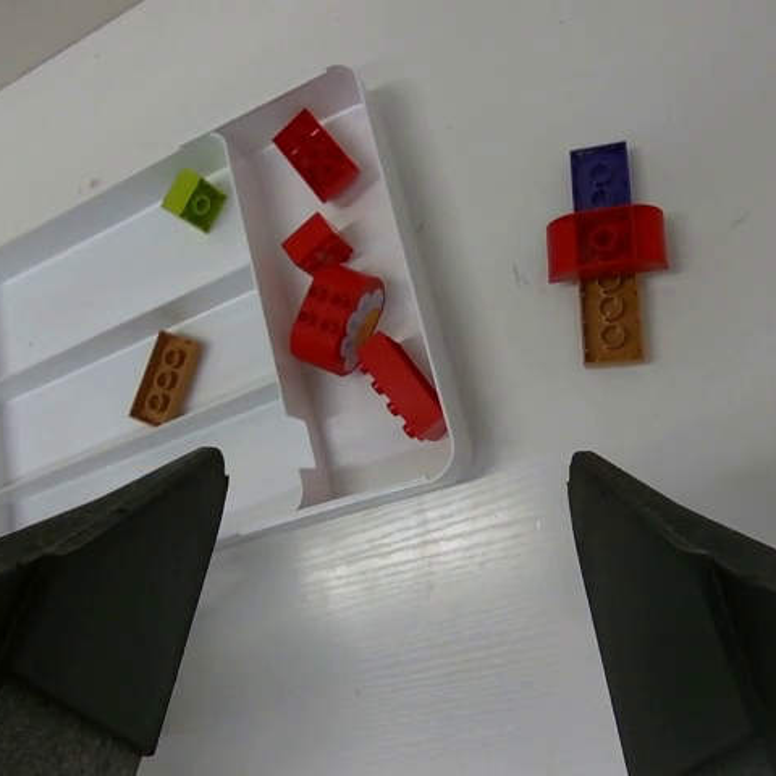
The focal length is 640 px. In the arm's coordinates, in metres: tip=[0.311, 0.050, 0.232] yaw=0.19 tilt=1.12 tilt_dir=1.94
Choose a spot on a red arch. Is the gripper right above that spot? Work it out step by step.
Red arch: at (608, 243)
Going straight down, the gripper lands at: (551, 498)
Gap right in the image ≈ 0.040 m
Gap up in the image ≈ 0.133 m
Image right, in the arm's axes = (cos(yaw), sin(yaw)) = (cos(0.19), sin(0.19)) = (0.982, 0.189)
Image up, in the arm's axes = (-sin(yaw), cos(yaw)) = (-0.189, 0.982)
Move = gap right × image right + gap up × image up = 0.040 × (0.982, 0.189) + 0.133 × (-0.189, 0.982) = (0.014, 0.138) m
New position = tip + move = (0.311, 0.050) + (0.014, 0.138) = (0.325, 0.188) m
Length of the move = √(0.014² + 0.138²) = 0.139 m
Lined up (within 0.02 m)? 0.139 ≥ 0.02, so no
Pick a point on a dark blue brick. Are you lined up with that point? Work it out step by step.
Dark blue brick: at (598, 175)
Going straight down, the gripper lands at: (551, 498)
Gap right in the image ≈ 0.037 m
Gap up in the image ≈ 0.180 m
Image right, in the arm's axes = (cos(yaw), sin(yaw)) = (cos(0.19), sin(0.19)) = (0.982, 0.189)
Image up, in the arm's axes = (-sin(yaw), cos(yaw)) = (-0.189, 0.982)
Move = gap right × image right + gap up × image up = 0.037 × (0.982, 0.189) + 0.180 × (-0.189, 0.982) = (0.002, 0.184) m
New position = tip + move = (0.311, 0.050) + (0.002, 0.184) = (0.313, 0.234) m
Length of the move = √(0.002² + 0.184²) = 0.184 m
Lined up (within 0.02 m)? 0.184 ≥ 0.02, so no
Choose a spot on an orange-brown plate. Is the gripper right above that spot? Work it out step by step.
Orange-brown plate: at (615, 322)
Going straight down, the gripper lands at: (551, 498)
Gap right in the image ≈ 0.039 m
Gap up in the image ≈ 0.093 m
Image right, in the arm's axes = (cos(yaw), sin(yaw)) = (cos(0.19), sin(0.19)) = (0.982, 0.189)
Image up, in the arm's axes = (-sin(yaw), cos(yaw)) = (-0.189, 0.982)
Move = gap right × image right + gap up × image up = 0.039 × (0.982, 0.189) + 0.093 × (-0.189, 0.982) = (0.021, 0.099) m
New position = tip + move = (0.311, 0.050) + (0.021, 0.099) = (0.332, 0.149) m
Length of the move = √(0.021² + 0.099²) = 0.101 m
Lined up (within 0.02 m)? 0.101 ≥ 0.02, so no
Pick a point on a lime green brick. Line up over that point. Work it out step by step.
Lime green brick: at (194, 198)
Going straight down, the gripper lands at: (551, 498)
Gap right in the image ≈ -0.227 m
Gap up in the image ≈ 0.202 m
Image right, in the arm's axes = (cos(yaw), sin(yaw)) = (cos(0.19), sin(0.19)) = (0.982, 0.189)
Image up, in the arm's axes = (-sin(yaw), cos(yaw)) = (-0.189, 0.982)
Move = gap right × image right + gap up × image up = -0.227 × (0.982, 0.189) + 0.202 × (-0.189, 0.982) = (-0.261, 0.155) m
New position = tip + move = (0.311, 0.050) + (-0.261, 0.155) = (0.050, 0.205) m
Length of the move = √((-0.261)² + 0.155²) = 0.304 m
Lined up before moving (within 0.02 m)? 0.304 ≥ 0.02, so no
